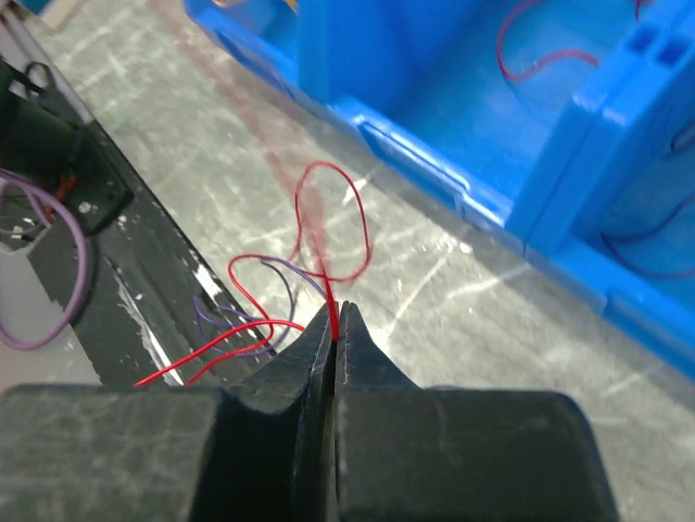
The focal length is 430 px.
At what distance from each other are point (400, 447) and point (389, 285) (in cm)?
24.0

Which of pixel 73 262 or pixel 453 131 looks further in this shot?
pixel 73 262

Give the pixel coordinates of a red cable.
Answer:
(366, 231)

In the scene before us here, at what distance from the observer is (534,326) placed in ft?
0.773

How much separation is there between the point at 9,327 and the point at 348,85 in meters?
0.361

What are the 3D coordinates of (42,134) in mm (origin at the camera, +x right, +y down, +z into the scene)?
(-268, -106, 361)

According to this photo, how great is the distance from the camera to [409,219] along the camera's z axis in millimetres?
277

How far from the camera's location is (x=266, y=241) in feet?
1.017

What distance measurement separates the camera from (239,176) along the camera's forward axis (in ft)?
1.098

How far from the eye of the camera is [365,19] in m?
0.234

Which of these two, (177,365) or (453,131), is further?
(177,365)

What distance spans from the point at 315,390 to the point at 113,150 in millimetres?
403

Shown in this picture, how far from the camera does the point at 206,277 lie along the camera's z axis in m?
0.318

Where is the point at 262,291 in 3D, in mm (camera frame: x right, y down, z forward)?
(-66, 23, 300)

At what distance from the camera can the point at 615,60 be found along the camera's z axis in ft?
0.482

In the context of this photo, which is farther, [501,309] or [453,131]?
[453,131]

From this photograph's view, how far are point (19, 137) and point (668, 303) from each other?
1.490 feet

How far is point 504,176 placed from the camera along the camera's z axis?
262 millimetres
